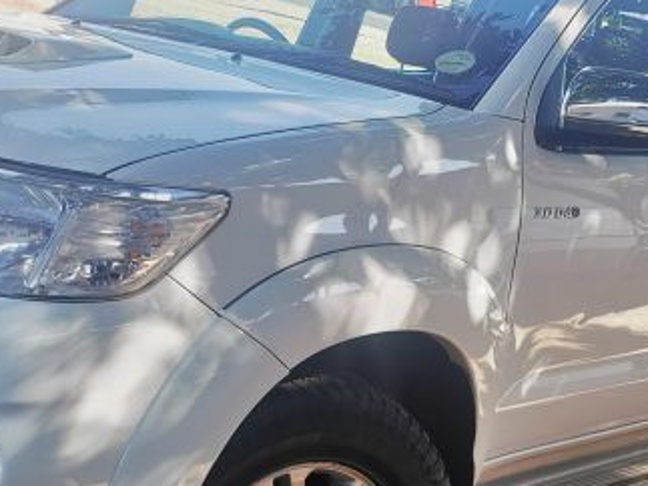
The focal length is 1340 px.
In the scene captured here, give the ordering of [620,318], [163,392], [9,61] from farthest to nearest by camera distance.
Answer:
[620,318] → [9,61] → [163,392]

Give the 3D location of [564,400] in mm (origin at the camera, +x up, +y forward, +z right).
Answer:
(-418, 3526, 639)

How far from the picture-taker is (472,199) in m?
3.07

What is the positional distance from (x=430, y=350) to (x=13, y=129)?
1.08m

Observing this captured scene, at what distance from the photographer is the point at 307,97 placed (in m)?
3.09

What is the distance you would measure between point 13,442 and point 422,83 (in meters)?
1.49

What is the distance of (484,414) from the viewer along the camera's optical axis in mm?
3186

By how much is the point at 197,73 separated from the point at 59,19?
3.07 ft

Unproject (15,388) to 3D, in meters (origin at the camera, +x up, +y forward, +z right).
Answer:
(-0.26, 2.33, -0.54)

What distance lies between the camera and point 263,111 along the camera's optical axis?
114 inches

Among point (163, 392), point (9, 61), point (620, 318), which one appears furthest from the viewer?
point (620, 318)

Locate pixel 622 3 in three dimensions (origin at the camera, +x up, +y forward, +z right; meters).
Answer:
(0.64, 3.67, 0.81)

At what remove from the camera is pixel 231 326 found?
2.52 meters

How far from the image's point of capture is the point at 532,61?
3330 millimetres

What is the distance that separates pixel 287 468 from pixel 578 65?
139 cm

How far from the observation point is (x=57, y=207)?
2420mm

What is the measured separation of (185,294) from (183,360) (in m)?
0.12

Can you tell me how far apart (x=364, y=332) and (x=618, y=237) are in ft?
3.41

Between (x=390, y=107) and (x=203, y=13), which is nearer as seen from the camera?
(x=390, y=107)

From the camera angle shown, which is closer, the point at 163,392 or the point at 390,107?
the point at 163,392

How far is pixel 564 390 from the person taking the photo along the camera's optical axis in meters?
3.51

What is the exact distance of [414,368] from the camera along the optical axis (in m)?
3.08

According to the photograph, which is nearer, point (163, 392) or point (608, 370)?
point (163, 392)
